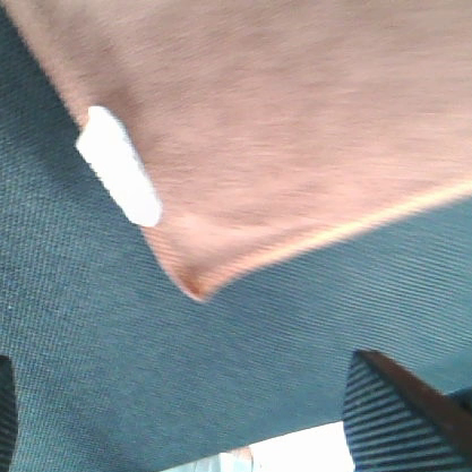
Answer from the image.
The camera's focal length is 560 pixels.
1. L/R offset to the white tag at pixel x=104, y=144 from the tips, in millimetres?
left: 23 millimetres
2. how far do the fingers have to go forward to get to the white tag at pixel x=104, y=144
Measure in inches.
3.2 inches
